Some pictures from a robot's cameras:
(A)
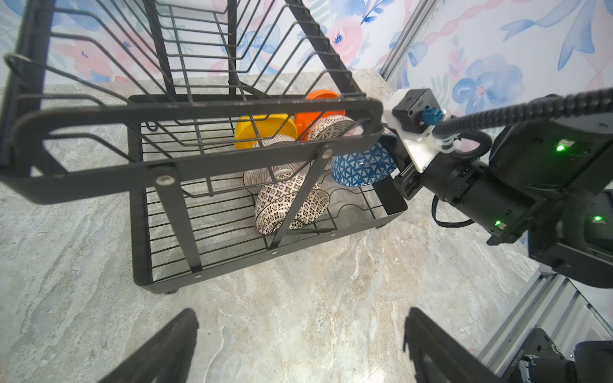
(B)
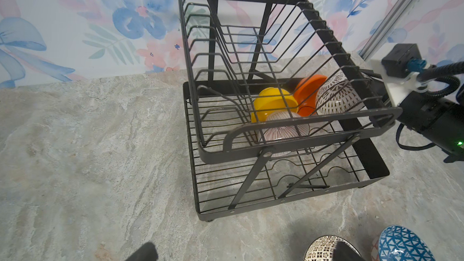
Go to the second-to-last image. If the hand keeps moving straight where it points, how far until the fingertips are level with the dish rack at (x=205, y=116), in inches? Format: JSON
{"value_in": 1.5}
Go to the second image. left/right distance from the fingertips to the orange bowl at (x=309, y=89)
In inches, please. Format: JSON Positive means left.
{"left_in": -6.6}
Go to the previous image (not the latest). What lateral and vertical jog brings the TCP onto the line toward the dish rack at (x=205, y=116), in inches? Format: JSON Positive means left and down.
{"left_in": 1.6, "down_in": -3.0}
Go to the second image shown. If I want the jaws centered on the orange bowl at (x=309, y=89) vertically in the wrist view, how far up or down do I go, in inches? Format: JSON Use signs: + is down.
{"down_in": -0.2}
